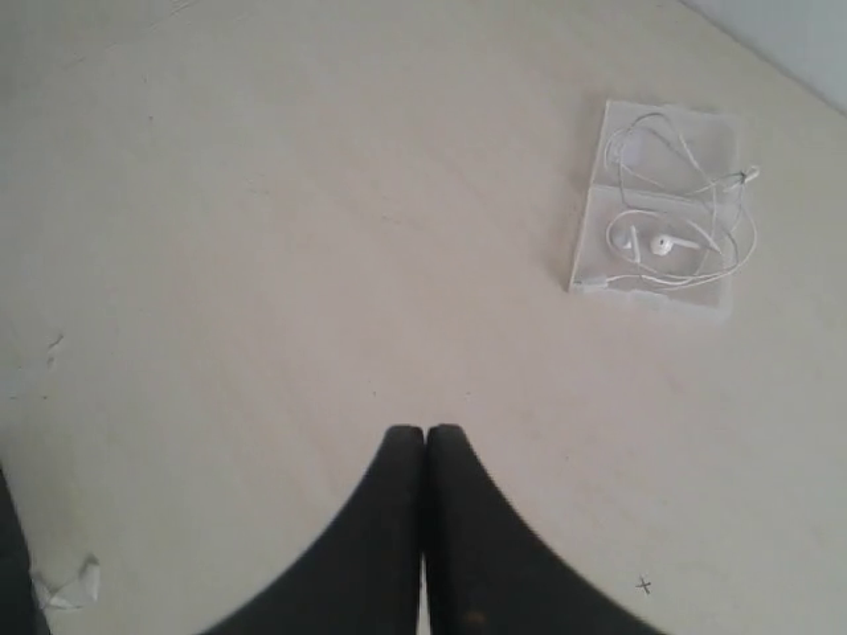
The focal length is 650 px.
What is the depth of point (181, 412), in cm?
48.5
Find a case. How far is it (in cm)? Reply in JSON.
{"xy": [592, 238], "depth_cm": 52.0}
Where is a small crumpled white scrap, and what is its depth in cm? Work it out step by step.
Position in the image: (70, 586)
Edges: (37, 596), (100, 576)
Apparent span = √((100 − 37)² + (596 − 576)²) = 66 px
True span ≈ 4.2 cm
Distance = focal length × true span ÷ apparent span = 650 × 4.2 ÷ 66 = 41.4 cm
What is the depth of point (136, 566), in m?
0.435
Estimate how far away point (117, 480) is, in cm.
46.4
